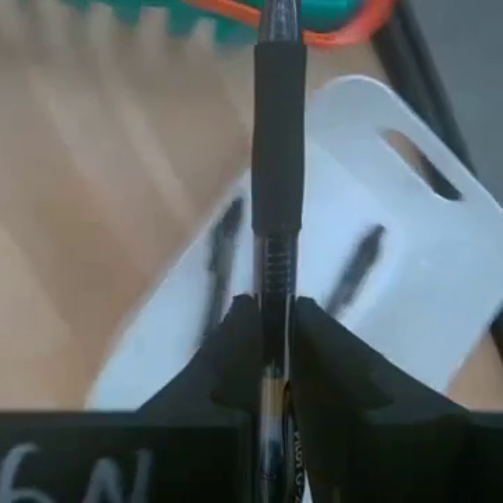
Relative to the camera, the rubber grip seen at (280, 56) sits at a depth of 88 mm.
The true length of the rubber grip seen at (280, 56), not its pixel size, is 37 mm.
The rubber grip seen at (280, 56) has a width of 10 mm.
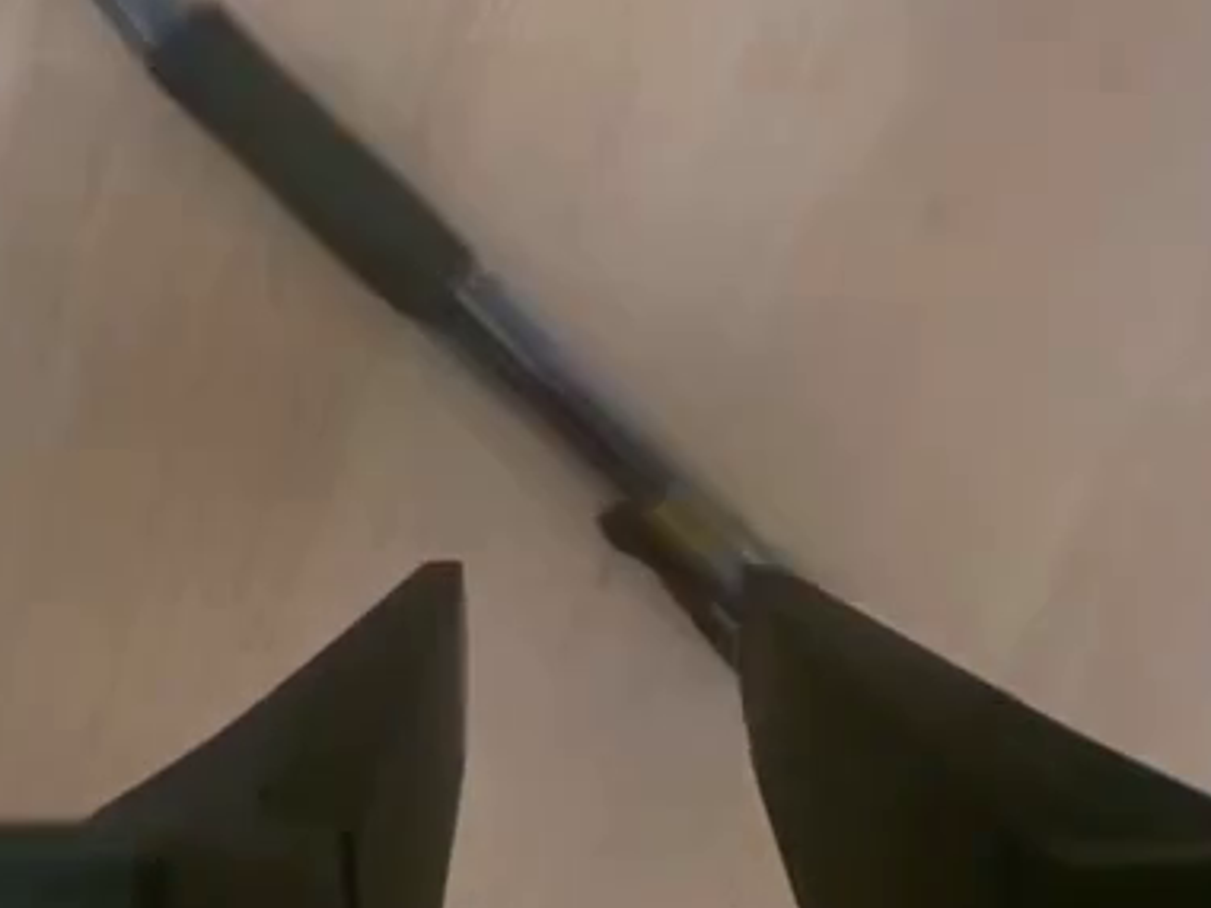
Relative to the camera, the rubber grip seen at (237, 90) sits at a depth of 115 mm.
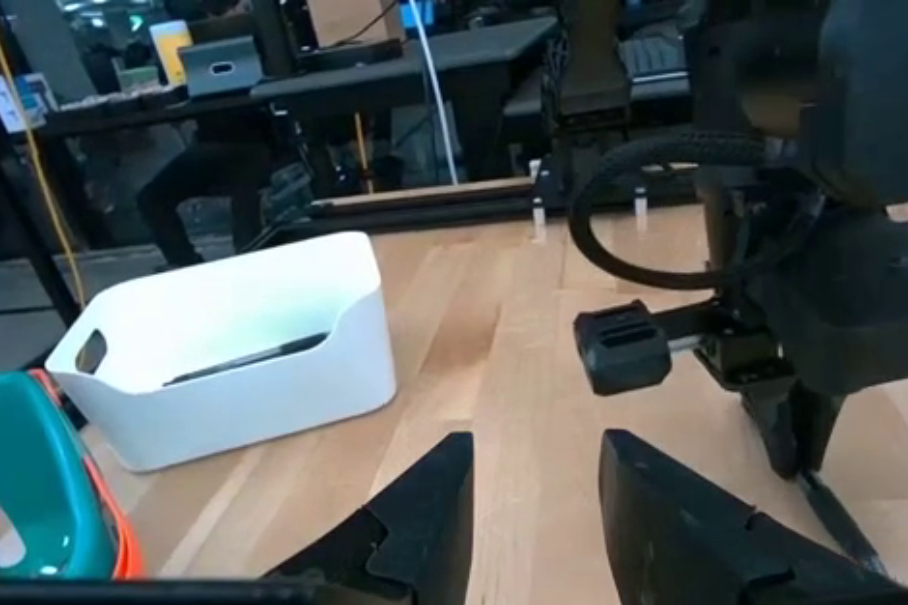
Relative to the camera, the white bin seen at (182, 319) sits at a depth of 471 mm.
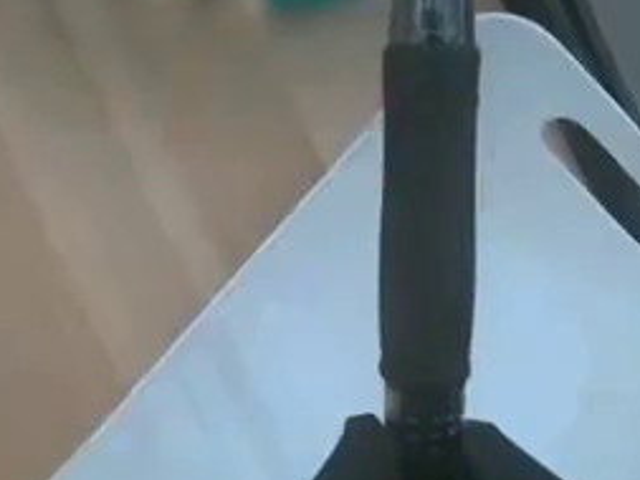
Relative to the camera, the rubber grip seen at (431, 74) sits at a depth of 80 mm.
